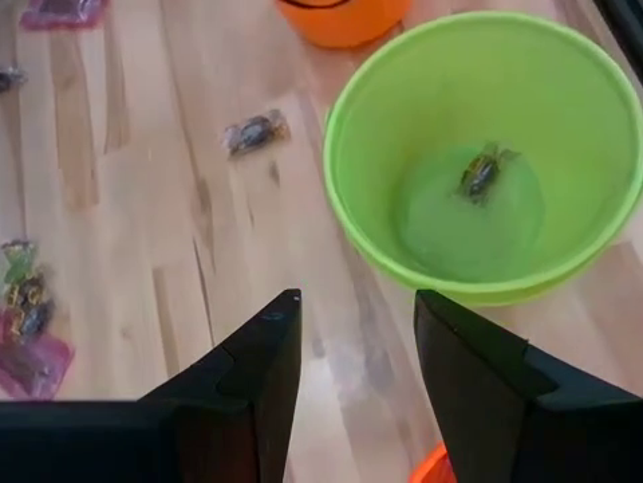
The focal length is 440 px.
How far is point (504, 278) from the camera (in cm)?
29.0
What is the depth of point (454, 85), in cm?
26.6
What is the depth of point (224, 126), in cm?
39.0
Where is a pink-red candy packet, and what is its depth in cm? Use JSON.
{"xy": [24, 366], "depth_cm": 38.4}
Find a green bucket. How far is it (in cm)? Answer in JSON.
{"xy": [492, 75], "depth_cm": 25.2}
